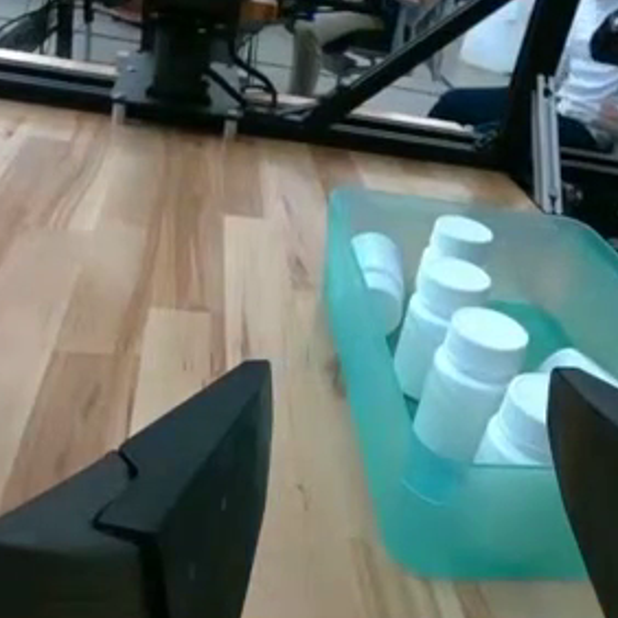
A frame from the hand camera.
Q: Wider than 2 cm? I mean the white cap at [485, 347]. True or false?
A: true
